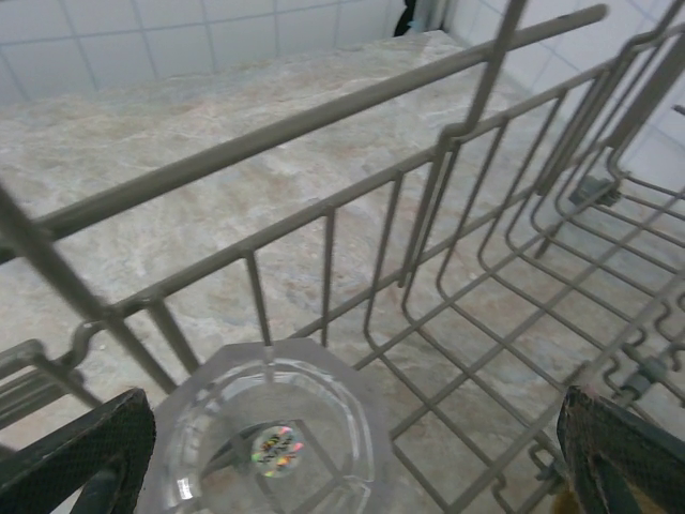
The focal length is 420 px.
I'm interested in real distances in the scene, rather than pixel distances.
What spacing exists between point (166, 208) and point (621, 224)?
0.389 metres

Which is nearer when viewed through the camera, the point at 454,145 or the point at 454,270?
the point at 454,145

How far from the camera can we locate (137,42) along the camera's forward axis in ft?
1.519

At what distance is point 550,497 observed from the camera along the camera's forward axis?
208 millimetres

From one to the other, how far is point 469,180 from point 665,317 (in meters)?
0.185

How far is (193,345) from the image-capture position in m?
0.267

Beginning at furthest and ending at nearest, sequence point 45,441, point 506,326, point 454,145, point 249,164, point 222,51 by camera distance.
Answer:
1. point 222,51
2. point 249,164
3. point 506,326
4. point 454,145
5. point 45,441

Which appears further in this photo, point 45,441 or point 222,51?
point 222,51

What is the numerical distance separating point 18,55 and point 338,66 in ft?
1.092

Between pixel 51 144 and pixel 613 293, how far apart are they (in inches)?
19.29

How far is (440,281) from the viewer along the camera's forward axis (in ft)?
1.024

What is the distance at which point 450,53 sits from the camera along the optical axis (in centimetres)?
52.9

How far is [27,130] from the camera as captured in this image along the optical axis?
38.1cm

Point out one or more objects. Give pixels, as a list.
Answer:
- iridescent sticker (277, 444)

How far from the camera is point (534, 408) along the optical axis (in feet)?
0.854

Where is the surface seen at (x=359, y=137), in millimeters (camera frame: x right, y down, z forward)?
(12, -117, 410)

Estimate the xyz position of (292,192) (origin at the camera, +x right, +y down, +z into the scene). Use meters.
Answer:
(-0.046, -0.056, 0.359)

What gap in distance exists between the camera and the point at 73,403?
0.786 ft
